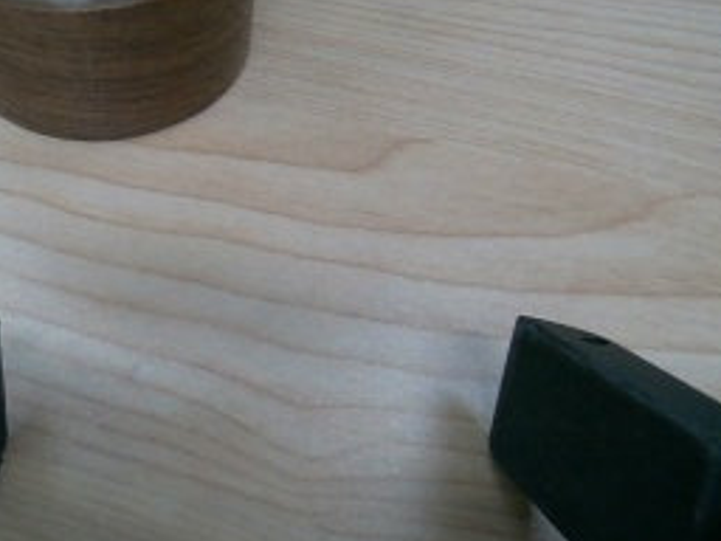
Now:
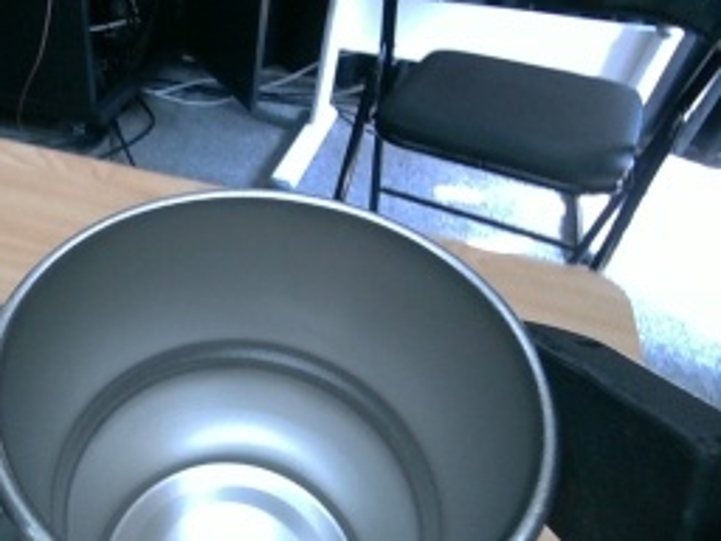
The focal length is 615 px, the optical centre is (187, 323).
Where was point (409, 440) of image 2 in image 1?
out of view
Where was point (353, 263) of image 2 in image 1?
out of view
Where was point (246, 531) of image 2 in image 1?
out of view
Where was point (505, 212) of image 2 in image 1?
out of view
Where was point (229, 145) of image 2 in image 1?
out of view
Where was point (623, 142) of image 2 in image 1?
out of view
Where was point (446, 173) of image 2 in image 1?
out of view
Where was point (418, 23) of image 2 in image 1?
out of view
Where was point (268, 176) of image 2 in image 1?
out of view
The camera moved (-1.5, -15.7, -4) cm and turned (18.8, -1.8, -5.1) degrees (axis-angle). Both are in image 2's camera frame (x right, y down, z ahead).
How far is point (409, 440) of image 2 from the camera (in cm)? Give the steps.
In image 1: out of view, so can't triangulate
Depth by eye ≈ 10.7 cm
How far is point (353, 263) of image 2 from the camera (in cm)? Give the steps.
In image 1: out of view, so can't triangulate
Depth by eye ≈ 10.6 cm
